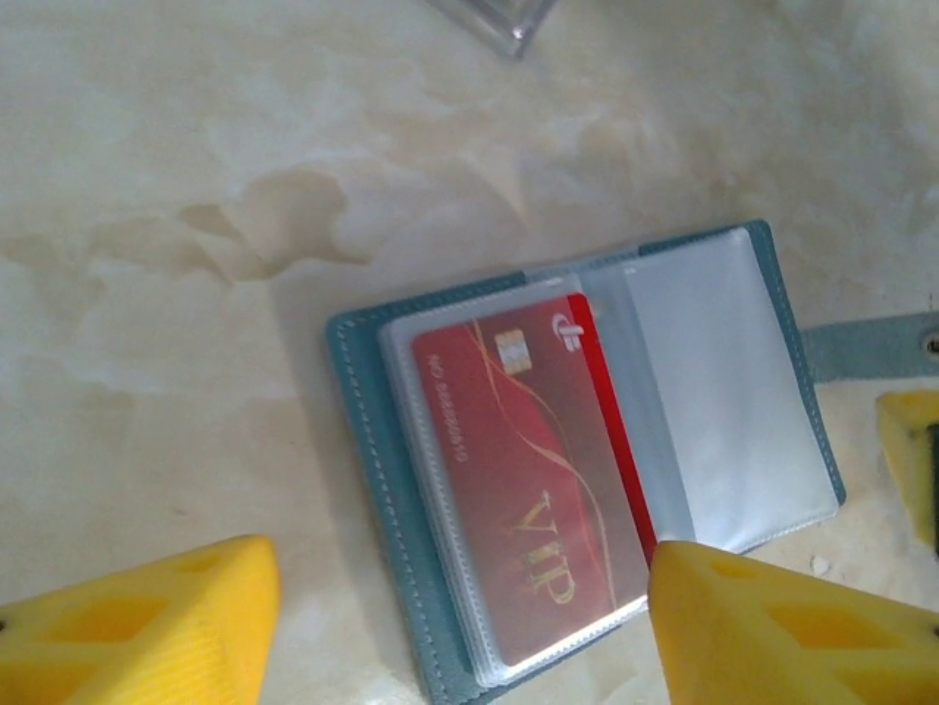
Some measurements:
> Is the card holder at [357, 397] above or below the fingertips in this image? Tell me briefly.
The card holder at [357, 397] appears above the fingertips in the image.
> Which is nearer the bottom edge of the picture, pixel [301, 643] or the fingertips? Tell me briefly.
Pixel [301, 643] is closer to the bottom edge than the fingertips.
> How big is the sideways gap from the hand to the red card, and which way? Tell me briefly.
Best guess: 11 mm to the right.
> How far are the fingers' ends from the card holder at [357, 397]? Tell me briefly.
I estimate 58 mm.
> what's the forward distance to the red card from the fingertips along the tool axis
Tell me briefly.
The red card is 52 mm ahead.
